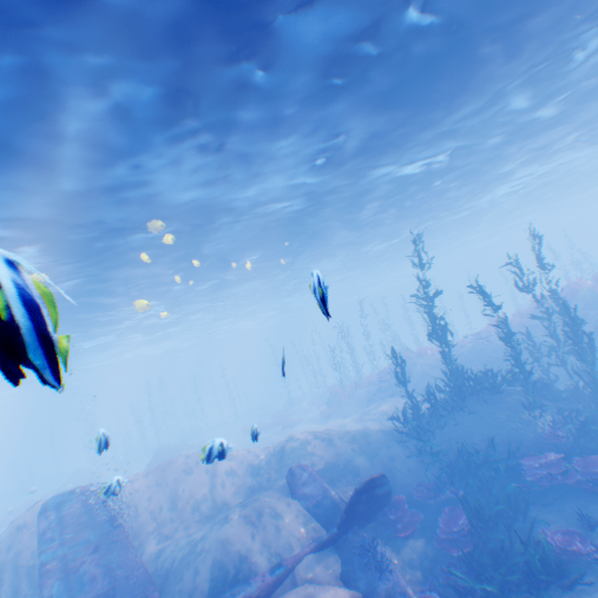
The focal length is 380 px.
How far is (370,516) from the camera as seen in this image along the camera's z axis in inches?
427

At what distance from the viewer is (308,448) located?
579 inches

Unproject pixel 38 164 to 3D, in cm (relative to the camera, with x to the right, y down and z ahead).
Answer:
(-688, -357, 1022)

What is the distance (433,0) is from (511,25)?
3427mm

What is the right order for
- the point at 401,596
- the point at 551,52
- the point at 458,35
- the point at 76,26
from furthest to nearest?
the point at 551,52
the point at 458,35
the point at 401,596
the point at 76,26

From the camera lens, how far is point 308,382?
47.3m

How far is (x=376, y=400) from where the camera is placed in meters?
24.1

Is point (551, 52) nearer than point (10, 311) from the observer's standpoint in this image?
No

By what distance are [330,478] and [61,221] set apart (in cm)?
1289

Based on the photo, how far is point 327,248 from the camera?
30.0 m

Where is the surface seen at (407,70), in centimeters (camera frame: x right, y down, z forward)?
(325, -682, 1107)

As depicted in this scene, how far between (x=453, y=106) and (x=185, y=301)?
25119 millimetres

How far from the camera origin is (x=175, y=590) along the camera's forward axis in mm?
9915

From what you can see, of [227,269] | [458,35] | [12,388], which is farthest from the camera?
[12,388]

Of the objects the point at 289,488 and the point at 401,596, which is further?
the point at 289,488

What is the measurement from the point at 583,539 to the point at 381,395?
50.3ft

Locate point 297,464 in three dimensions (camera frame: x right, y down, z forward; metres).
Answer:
(-0.01, 5.38, 12.38)

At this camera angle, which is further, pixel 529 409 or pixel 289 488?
pixel 529 409

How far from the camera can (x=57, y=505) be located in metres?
12.4

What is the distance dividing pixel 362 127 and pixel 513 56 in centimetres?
524

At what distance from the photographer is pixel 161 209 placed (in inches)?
584

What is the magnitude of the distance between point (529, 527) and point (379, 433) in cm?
606

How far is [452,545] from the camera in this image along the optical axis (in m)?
9.97
